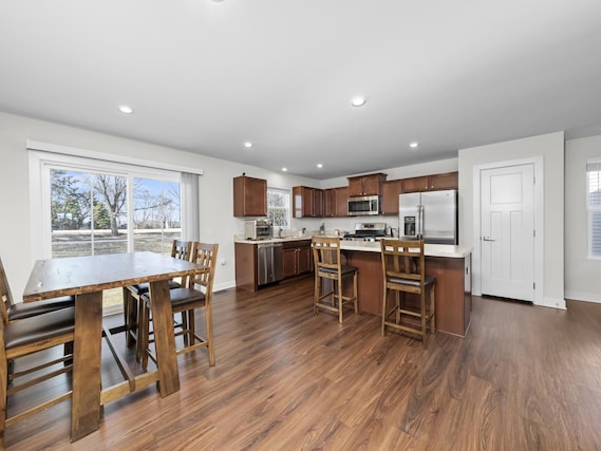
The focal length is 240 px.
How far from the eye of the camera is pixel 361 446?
136cm

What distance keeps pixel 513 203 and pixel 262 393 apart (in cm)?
441

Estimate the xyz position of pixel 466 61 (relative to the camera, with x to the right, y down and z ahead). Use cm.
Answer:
(128, -127, 191)

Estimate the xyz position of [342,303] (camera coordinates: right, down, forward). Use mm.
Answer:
(541, 1004, 3142)

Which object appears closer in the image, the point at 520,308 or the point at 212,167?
the point at 520,308

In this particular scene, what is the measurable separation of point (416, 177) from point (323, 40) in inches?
154

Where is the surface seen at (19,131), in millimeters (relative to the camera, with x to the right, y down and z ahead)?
(-3170, -1063, 2660)

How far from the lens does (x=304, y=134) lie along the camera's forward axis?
345cm

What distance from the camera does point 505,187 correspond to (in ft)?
12.7

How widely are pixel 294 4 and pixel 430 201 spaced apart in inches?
152

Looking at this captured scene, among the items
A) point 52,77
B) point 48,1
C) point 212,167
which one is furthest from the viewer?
point 212,167

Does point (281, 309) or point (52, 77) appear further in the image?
point (281, 309)

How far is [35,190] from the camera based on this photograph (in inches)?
109

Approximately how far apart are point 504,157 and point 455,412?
3862mm

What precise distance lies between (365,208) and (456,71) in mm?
3658

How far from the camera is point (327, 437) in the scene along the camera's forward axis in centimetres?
141

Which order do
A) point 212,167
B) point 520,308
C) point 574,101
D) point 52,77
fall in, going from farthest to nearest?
point 212,167, point 520,308, point 574,101, point 52,77

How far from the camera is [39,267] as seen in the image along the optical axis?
6.32ft

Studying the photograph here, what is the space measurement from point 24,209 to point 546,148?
680 cm

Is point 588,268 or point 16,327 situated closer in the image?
point 16,327

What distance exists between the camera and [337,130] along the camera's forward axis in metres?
3.31

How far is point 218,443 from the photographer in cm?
137

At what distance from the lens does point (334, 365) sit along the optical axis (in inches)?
83.2
